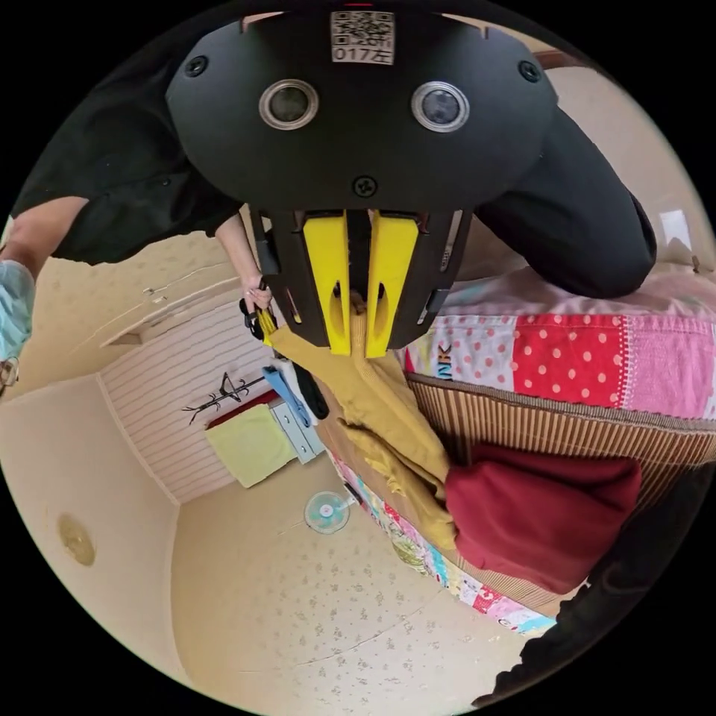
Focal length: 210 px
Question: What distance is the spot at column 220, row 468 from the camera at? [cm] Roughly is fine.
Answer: 228

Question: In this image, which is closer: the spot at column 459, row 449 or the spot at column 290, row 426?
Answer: spot at column 459, row 449

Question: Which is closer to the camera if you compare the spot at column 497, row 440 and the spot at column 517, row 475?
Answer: spot at column 517, row 475

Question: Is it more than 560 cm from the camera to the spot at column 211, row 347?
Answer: nope

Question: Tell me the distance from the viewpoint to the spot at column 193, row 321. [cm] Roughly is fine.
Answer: 215

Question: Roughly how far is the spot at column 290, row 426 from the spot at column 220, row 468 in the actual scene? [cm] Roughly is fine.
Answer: 130

